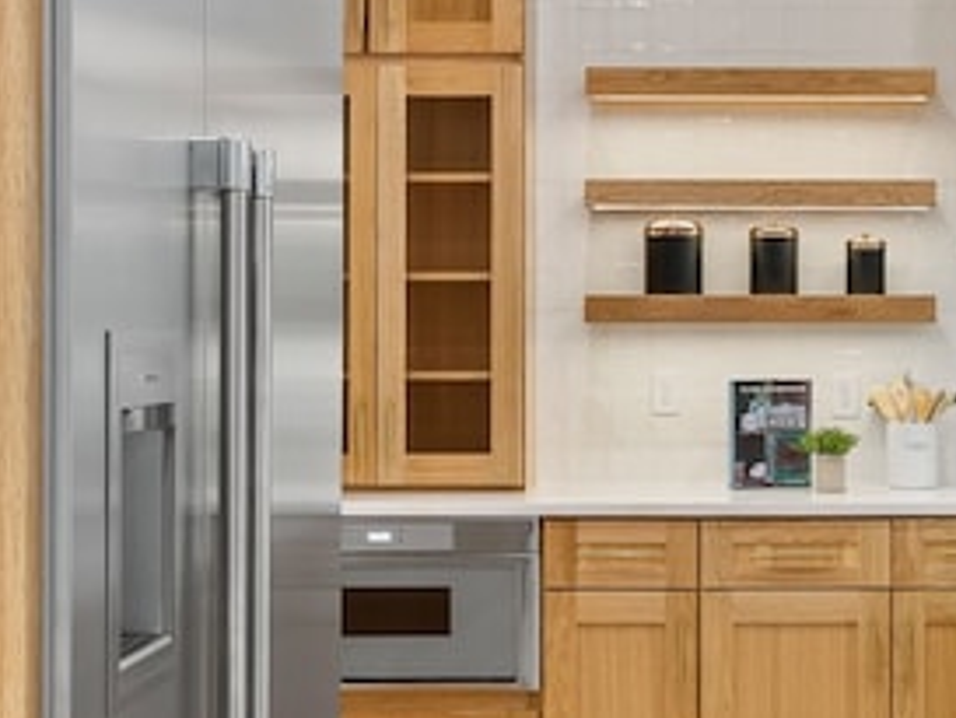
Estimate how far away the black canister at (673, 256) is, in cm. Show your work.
Edge pixels: (673, 217), (673, 295)
Actual size ≈ 20.3 cm
Size in pixels = 295 - 217 = 78 px
Focal length ≈ 1930 px
Distance = focal length * actual size / size in pixels = 1930 * 20.3 / 78 = 502.3 cm
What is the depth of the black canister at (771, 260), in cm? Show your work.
Edge pixels: (773, 226), (773, 295)
Actual size ≈ 17.9 cm
Size in pixels = 295 - 226 = 69 px
Distance = focal length * actual size / size in pixels = 1930 * 17.9 / 69 = 500.7 cm
